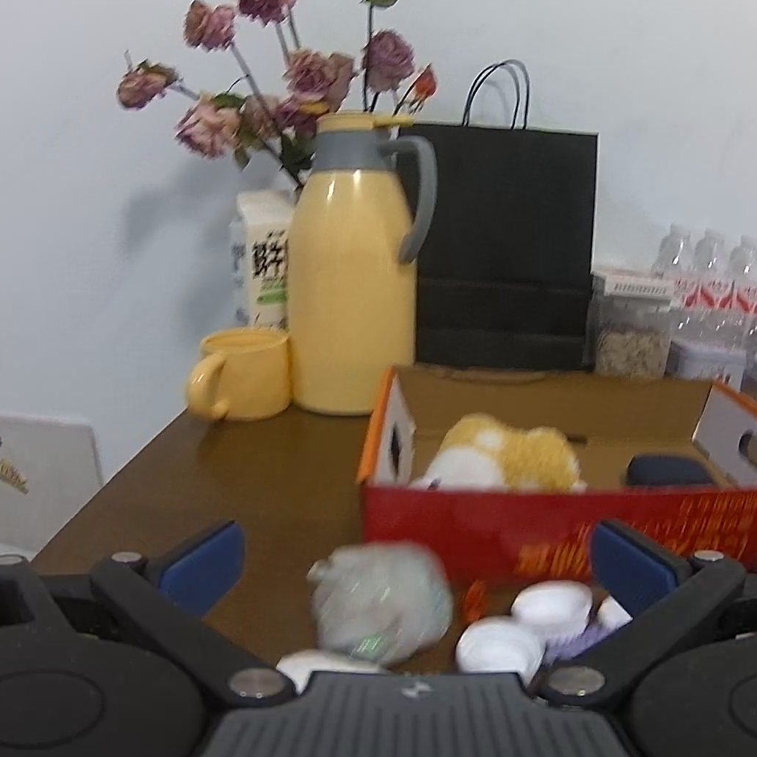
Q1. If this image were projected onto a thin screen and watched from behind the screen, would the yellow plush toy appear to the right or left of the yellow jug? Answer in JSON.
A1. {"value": "left"}

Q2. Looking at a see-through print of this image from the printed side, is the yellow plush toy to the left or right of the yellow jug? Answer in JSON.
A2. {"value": "right"}

